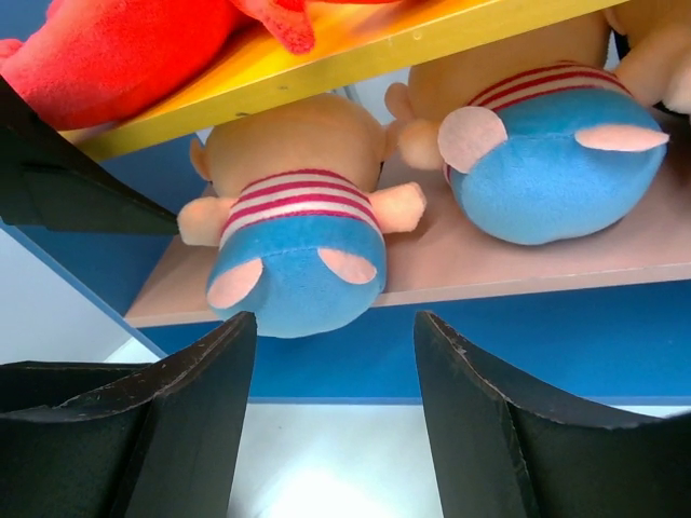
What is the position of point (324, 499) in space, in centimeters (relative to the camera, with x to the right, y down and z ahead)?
(-1.6, 17.9, 31.7)

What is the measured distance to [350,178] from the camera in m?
0.24

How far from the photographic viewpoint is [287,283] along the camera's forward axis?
19.8 centimetres

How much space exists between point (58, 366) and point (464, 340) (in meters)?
0.14

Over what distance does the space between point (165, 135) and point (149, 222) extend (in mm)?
50

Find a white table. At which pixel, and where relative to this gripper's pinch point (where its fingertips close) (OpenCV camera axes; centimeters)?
[325, 479], offset (-1.2, 14.9, 17.8)

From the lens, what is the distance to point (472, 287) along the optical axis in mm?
228

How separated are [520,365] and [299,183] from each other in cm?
22.6

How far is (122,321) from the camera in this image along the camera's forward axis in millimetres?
328

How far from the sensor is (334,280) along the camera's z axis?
0.20m

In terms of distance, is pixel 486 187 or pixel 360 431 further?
pixel 360 431

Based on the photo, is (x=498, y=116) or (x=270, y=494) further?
(x=270, y=494)

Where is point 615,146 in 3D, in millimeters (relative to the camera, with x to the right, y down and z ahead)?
(106, -46, 164)

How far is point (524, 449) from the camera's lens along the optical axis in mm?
62

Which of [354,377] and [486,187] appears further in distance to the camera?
[354,377]

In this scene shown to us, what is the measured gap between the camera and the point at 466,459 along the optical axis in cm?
8.9

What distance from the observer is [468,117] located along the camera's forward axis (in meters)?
0.18

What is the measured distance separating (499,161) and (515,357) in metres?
0.20
